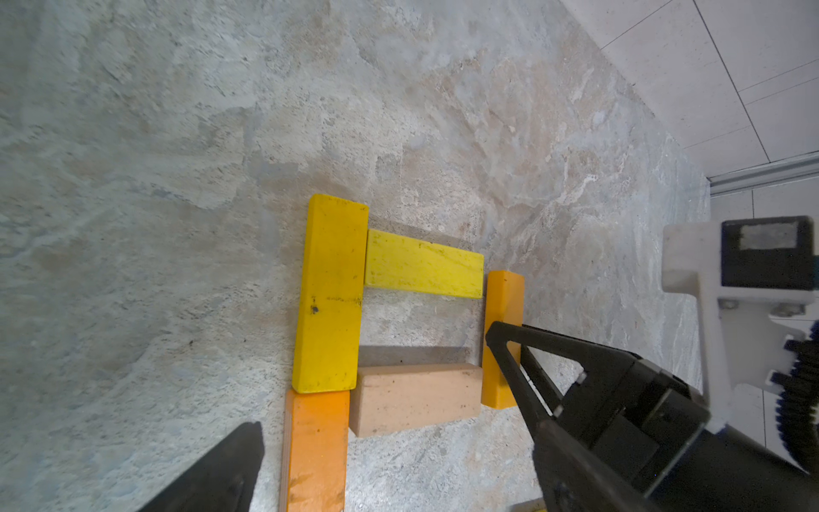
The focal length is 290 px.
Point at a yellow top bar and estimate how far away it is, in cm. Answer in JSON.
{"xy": [423, 269], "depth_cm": 16.7}
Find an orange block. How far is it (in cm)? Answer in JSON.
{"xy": [504, 296], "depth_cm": 20.3}
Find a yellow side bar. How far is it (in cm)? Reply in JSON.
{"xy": [329, 292], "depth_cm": 13.8}
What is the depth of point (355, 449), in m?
0.156
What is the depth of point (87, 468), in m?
0.102
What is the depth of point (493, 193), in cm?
22.3
